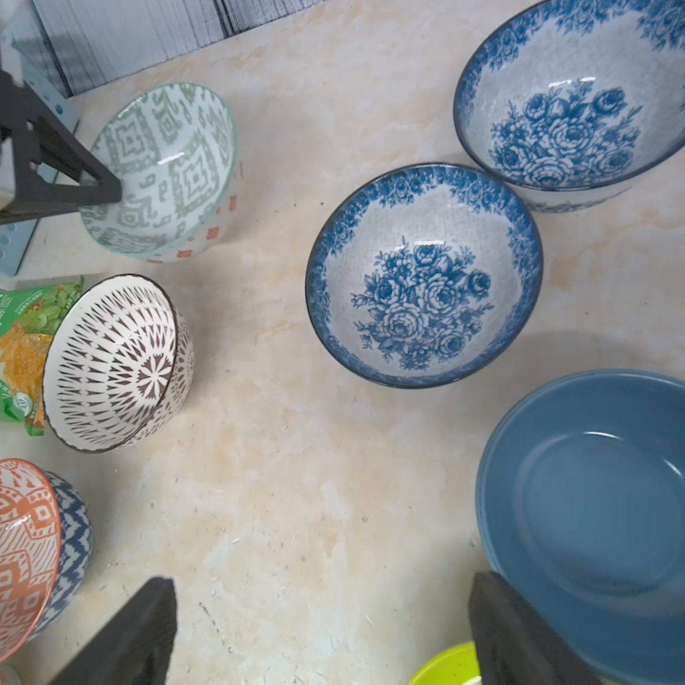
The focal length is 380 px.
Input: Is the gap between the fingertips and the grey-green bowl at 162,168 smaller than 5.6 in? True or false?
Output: False
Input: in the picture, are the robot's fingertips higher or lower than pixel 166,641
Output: Higher
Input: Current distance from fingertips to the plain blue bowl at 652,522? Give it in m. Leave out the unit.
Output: 0.179
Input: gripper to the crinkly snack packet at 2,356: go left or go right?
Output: left
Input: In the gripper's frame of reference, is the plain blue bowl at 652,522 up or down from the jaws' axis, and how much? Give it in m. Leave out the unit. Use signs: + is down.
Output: 0.057
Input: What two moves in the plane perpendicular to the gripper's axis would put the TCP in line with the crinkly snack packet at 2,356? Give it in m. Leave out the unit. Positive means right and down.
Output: [-0.253, 0.048]
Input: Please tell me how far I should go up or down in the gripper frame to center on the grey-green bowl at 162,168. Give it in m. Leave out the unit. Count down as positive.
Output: -0.077
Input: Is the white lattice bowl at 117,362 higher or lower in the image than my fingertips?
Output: Higher
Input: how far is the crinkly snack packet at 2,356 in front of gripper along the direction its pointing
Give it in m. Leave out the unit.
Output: 0.209
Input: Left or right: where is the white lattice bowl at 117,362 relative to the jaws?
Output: left
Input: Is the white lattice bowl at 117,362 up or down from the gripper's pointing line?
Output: down
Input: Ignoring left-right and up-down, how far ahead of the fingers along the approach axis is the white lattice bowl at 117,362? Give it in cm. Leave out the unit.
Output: 18.1
